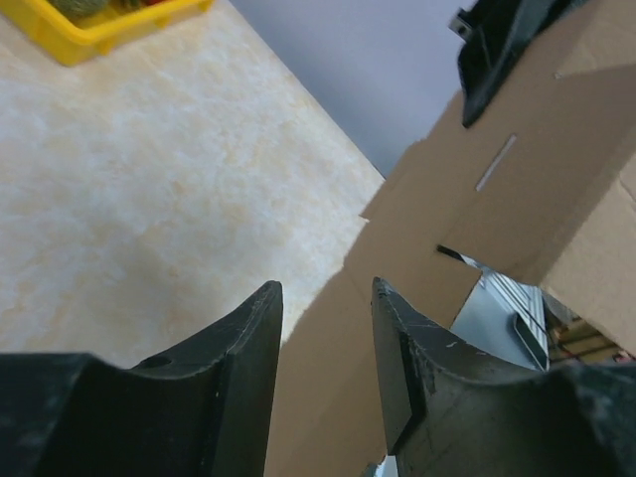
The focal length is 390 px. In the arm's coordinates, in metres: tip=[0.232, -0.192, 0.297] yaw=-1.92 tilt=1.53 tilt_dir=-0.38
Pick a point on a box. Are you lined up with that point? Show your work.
Box: pixel (527, 191)
Where the gripper would land if lowered straight down: (120, 418)
Error right in the picture: about 0.049 m
Error up in the picture: about 0.033 m
Picture right, in the arm's axes = (cos(yaw), sin(yaw)) = (cos(-1.92), sin(-1.92)) = (-0.342, -0.940)
Picture up, in the arm's axes = (-sin(yaw), cos(yaw)) = (0.940, -0.342)
Move = error right * picture right + error up * picture up = 0.049 * (-0.342, -0.940) + 0.033 * (0.940, -0.342) = (0.014, -0.057) m
New position = tip + move = (0.232, -0.192) + (0.014, -0.057) = (0.246, -0.249) m
Distance to move = sqrt(0.014^2 + (-0.057)^2) = 0.059 m
Lined up (within 0.02 m)? 0.059 >= 0.02, so no
